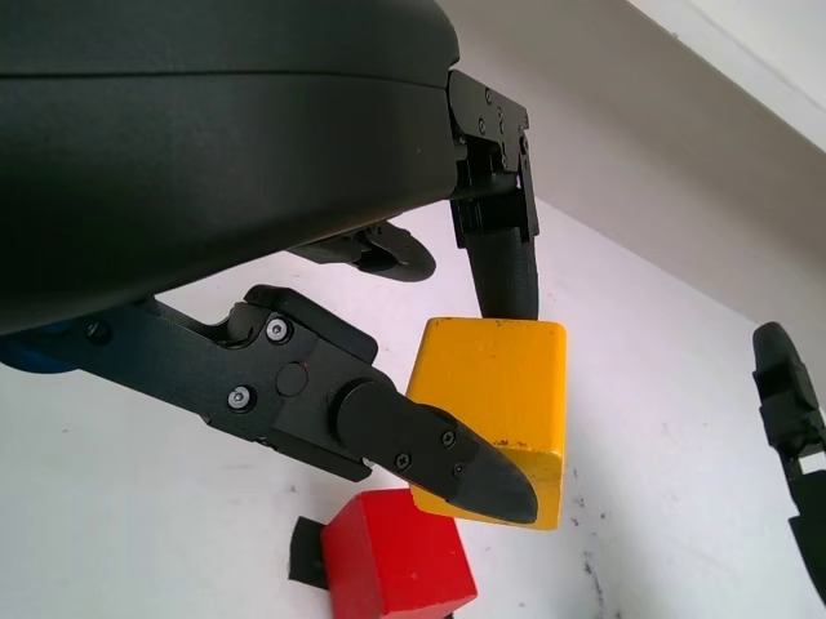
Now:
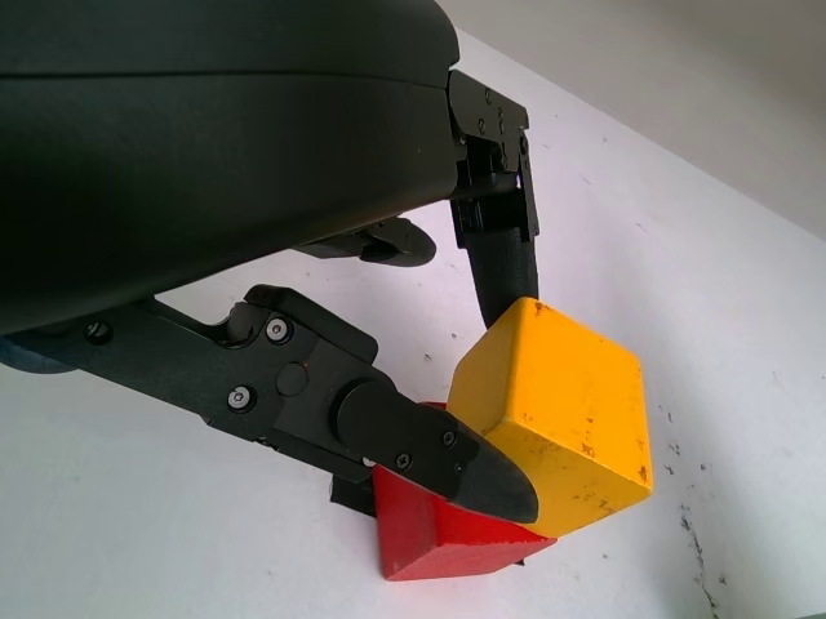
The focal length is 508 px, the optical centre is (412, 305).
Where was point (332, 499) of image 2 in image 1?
[289, 577]
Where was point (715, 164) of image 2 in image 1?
[615, 236]
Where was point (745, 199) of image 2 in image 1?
[641, 265]
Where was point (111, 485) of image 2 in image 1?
[98, 583]
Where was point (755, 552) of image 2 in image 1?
[645, 587]
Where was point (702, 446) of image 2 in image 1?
[603, 497]
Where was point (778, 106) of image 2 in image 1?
[661, 191]
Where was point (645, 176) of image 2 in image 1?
[556, 250]
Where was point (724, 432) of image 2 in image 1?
[622, 482]
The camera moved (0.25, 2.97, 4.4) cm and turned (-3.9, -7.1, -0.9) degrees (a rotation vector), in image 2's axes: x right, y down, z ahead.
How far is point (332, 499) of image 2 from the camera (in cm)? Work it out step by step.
In image 1: (289, 577)
Lens distortion: small
With the camera's turn undone = (289, 577) rotated by (3.9, 7.1, 0.9) degrees = (353, 527)
Disparity in y = 527 - 499 = 28 px
Pixels from centre = 527 - 305 = 222 px
Depth = (focal length * move down - pixels from centre * move ahead) / disparity = (508 * 2.97 - 222 * 4.4) / 28 = (1508.76 - 976.8) / 28 = 531.96 / 28 = 19.0 cm
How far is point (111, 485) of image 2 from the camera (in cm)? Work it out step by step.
In image 1: (98, 583)
Lens distortion: small
With the camera's turn undone = (98, 583) rotated by (3.9, 7.1, 0.9) degrees = (184, 520)
Disparity in x = 184 - 111 = 73 px
Pixels from centre = 184 - 412 = -228 px
Depth = (focal length * move right - pixels from centre * move ahead) / disparity = (508 * 0.25 - (-228) * 4.4) / 73 = (127 - (-1003.2)) / 73 = 1130.2 / 73 = 15.5 cm
